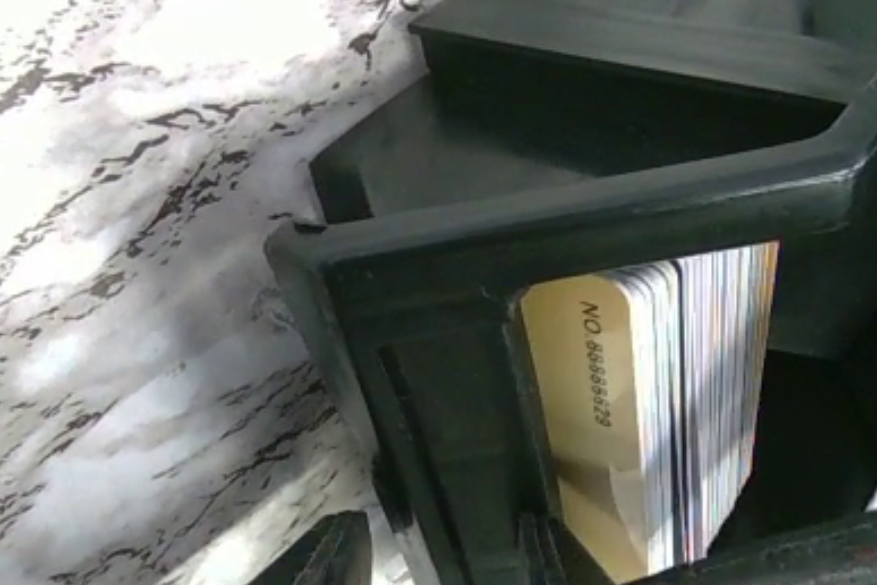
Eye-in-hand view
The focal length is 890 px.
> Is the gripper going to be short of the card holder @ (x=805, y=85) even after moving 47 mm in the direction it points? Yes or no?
No.
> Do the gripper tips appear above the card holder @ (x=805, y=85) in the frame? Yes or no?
No.
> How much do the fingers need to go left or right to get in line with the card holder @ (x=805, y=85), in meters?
0.047 m to the right or so.
